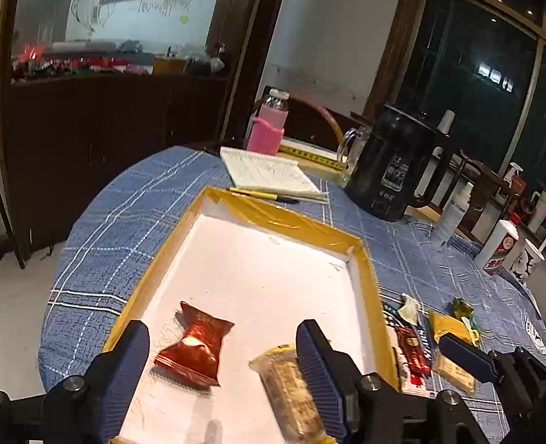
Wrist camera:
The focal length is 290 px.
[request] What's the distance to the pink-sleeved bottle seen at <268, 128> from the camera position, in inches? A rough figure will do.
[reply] 27 inches
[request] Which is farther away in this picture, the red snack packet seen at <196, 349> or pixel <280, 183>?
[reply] pixel <280, 183>
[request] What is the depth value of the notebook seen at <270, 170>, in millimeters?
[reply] 604 millimeters
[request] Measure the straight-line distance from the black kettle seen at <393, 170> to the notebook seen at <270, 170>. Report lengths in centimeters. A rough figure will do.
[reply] 26 centimeters
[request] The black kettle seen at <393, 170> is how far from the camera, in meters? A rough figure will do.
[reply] 0.57 meters
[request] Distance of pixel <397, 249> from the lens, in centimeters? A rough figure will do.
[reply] 53 centimeters
